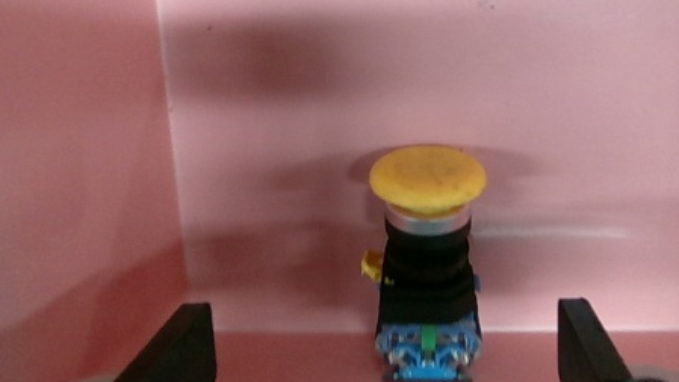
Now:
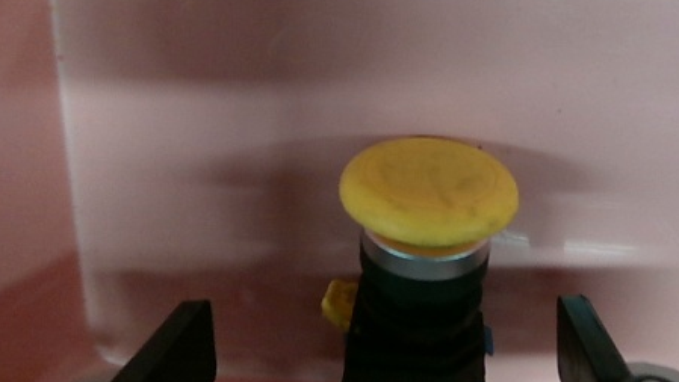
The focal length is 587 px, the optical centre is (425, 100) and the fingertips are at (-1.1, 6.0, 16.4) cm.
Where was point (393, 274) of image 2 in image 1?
[407, 233]
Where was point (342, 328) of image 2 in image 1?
[376, 280]
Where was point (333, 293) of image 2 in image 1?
[368, 256]
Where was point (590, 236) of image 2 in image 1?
[542, 206]
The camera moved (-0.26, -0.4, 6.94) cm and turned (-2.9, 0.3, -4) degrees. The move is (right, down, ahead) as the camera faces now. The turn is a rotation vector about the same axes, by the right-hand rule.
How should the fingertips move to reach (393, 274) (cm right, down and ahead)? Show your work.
Same point in image 1: (407, 233)
Lens distortion: small
Without the rotation = (407, 233) rotated by (2.9, -0.3, 4) degrees = (396, 200)
Shift in y = 200 - 274 = -74 px
Pixels from centre = 200 - 100 = 100 px
Depth = (focal length * move down - pixels from centre * move ahead) / shift = (587 * (-0.4) - 100 * 6.94) / (-74) = (-234.8 - 694) / (-74) = -928.8 / (-74) = 12.6 cm
Right of the camera = (x - centre x) * depth / focal length = (393 - 425) * 12.6 / 587 = -0.7 cm
Down from the camera = (y - centre y) * depth / focal length = (274 - 100) * 12.6 / 587 = 3.7 cm
From the fingertips = (right, down, depth) - fingertips = (-0.7, 3.7, 12.6) - (-1.1, 6.0, 16.4) = (0.4, -2.3, -3.8) cm
Between the fingers? no
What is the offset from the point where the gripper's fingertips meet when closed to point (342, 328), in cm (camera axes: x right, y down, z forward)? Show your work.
Same point in image 1: (376, 280)
Lens distortion: small
Without the rotation = (376, 280) rotated by (2.9, -0.3, 4) degrees = (362, 244)
Shift in y = 244 - 328 = -84 px
Pixels from centre = 244 - 100 = 144 px
Depth = (focal length * move down - pixels from centre * move ahead) / shift = (587 * (-0.4) - 144 * 6.94) / (-84) = (-234.8 - 999.36) / (-84) = -1234.16 / (-84) = 14.7 cm
Right of the camera = (x - centre x) * depth / focal length = (342 - 425) * 14.7 / 587 = -2.1 cm
Down from the camera = (y - centre y) * depth / focal length = (328 - 100) * 14.7 / 587 = 5.7 cm
From the fingertips = (right, down, depth) - fingertips = (-2.1, 5.7, 14.7) - (-1.1, 6.0, 16.4) = (-1.0, -0.3, -1.7) cm
Between the fingers? yes
